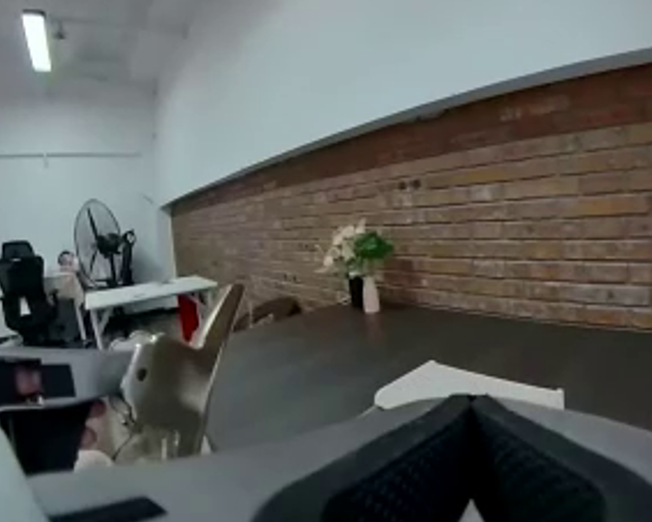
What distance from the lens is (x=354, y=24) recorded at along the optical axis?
45.97 inches

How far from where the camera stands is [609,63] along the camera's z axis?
0.515 meters

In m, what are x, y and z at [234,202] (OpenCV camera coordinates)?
(-0.699, -0.431, 2.769)

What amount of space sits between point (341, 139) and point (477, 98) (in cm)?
69.0

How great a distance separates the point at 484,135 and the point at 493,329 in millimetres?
584

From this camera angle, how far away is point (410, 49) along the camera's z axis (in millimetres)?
959

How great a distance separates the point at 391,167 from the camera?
1.283m

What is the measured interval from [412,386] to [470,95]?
2.543 ft

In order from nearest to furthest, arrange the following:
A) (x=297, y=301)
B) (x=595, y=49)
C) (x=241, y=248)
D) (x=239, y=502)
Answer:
(x=239, y=502), (x=595, y=49), (x=297, y=301), (x=241, y=248)

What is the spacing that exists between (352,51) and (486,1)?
0.588 metres

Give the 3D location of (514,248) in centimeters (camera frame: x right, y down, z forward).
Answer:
(53.0, -2.9, 89.8)

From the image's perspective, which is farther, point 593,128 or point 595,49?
point 593,128

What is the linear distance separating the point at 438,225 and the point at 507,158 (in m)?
0.343

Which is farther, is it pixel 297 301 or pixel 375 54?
pixel 297 301

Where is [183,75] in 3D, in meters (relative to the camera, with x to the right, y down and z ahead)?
(-1.578, -1.826, 3.496)

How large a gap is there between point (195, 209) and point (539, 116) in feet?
11.924

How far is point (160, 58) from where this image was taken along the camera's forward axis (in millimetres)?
4100

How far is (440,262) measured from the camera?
45.31 inches

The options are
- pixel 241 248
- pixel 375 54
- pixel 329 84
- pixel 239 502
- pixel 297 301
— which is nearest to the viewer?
pixel 239 502

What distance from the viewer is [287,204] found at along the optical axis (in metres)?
2.027

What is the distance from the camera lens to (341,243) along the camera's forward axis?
3.922 feet

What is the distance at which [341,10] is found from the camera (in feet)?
4.048

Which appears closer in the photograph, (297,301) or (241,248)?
(297,301)
